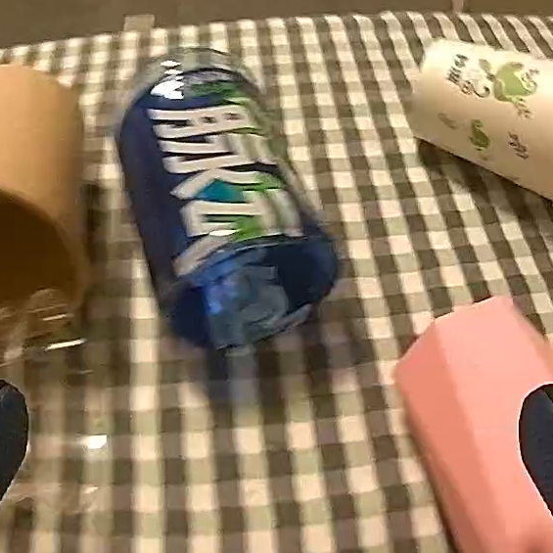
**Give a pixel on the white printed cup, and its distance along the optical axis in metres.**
(500, 114), 0.255 meters

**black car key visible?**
No

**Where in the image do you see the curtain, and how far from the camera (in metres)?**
Not in frame

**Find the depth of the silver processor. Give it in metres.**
Can't see any silver processor

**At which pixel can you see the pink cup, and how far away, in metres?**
(490, 457), 0.156 meters

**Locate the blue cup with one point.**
(226, 202)

